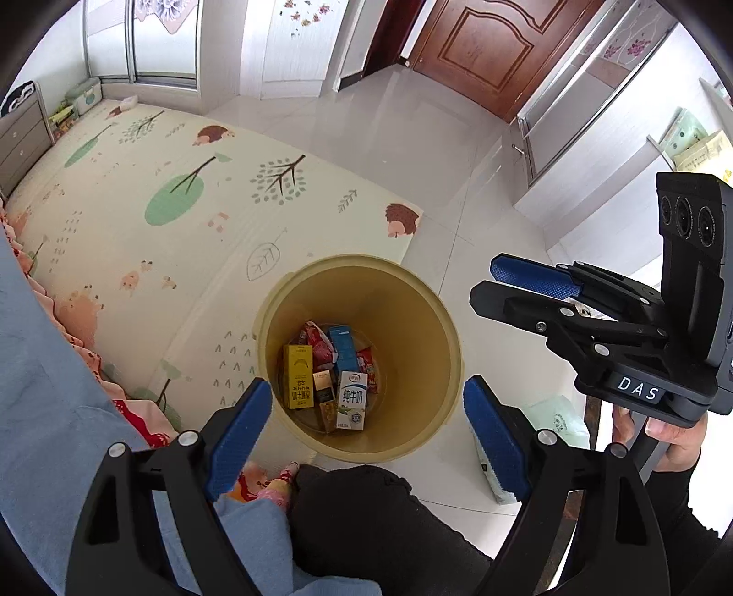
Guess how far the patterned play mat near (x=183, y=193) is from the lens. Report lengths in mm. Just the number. 650
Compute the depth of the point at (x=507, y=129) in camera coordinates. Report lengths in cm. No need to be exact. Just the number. 158
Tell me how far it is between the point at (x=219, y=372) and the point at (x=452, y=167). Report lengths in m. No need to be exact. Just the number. 1.14
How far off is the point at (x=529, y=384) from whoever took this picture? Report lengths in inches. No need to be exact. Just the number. 30
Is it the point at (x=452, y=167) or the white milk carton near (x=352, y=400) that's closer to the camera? white milk carton near (x=352, y=400)
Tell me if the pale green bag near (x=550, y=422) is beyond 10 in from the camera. Yes.
